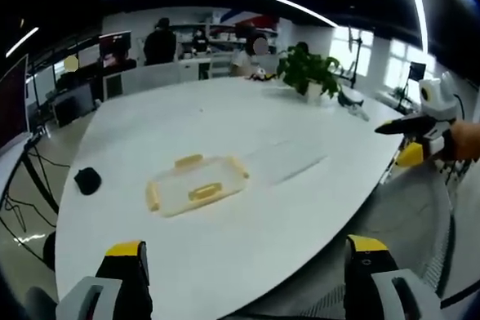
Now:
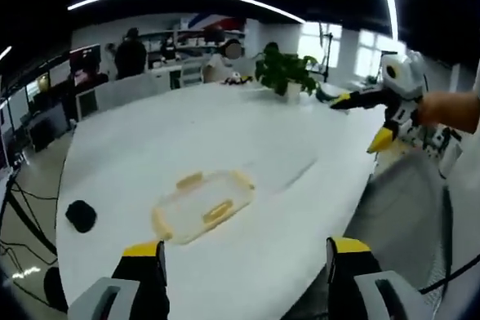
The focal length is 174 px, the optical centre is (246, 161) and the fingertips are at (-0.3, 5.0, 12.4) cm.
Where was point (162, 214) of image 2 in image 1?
[156, 187]
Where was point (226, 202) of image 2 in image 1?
[215, 184]
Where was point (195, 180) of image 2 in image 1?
[193, 161]
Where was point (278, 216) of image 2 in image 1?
[268, 207]
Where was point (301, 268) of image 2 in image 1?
[283, 261]
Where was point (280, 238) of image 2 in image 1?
[265, 228]
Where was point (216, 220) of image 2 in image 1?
[204, 200]
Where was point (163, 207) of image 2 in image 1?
[159, 182]
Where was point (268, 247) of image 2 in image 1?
[250, 234]
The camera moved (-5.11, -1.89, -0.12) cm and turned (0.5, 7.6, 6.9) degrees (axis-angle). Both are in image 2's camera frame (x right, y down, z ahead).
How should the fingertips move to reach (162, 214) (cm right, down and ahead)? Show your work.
Same point in image 1: (156, 187)
Lens distortion: large, but it has little effect on this depth
With the camera's turn undone = (156, 187) rotated by (-0.5, -7.6, -6.9) degrees = (129, 204)
Shift in x = 129 − 162 = -33 px
Pixels from centre = 129 − 246 = -117 px
Depth = (focal length × move right − pixels from centre × move ahead) ÷ shift = (174 × (-5.11) − (-117) × (-0.12)) ÷ (-33) = (-889.14 − 14.04) ÷ (-33) = -903.18 ÷ (-33) = 27.4 cm
Right of the camera ≈ -14.9 cm
Down from the camera ≈ 9.5 cm
From the fingertips = (right, down, depth) − fingertips = (-14.9, 9.5, 27.4) − (-0.3, 5.0, 12.4) = (-14.6, 4.5, 15.0) cm
Would closing now pinch that exact spot? no
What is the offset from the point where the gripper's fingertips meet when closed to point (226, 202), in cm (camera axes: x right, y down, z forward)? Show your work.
Same point in image 1: (215, 184)
Lens distortion: small
With the camera's turn undone = (215, 184) rotated by (-0.5, -7.6, -6.9) degrees = (194, 191)
Shift in x = 194 − 226 = -32 px
Pixels from centre = 194 − 246 = -52 px
Depth = (focal length × move right − pixels from centre × move ahead) ÷ shift = (174 × (-5.11) − (-52) × (-0.12)) ÷ (-32) = (-889.14 − 6.24) ÷ (-32) = -895.38 ÷ (-32) = 28.0 cm
Right of the camera = (x − centre x) × depth ÷ focal length = (226 − 246) × 28.0 ÷ 174 = -3.2 cm
Down from the camera = (y − centre y) × depth ÷ focal length = (202 − 161) × 28.0 ÷ 174 = 6.6 cm
From the fingertips = (right, down, depth) − fingertips = (-3.2, 6.6, 28.0) − (-0.3, 5.0, 12.4) = (-2.9, 1.6, 15.6) cm
Would closing now pinch that exact spot? no
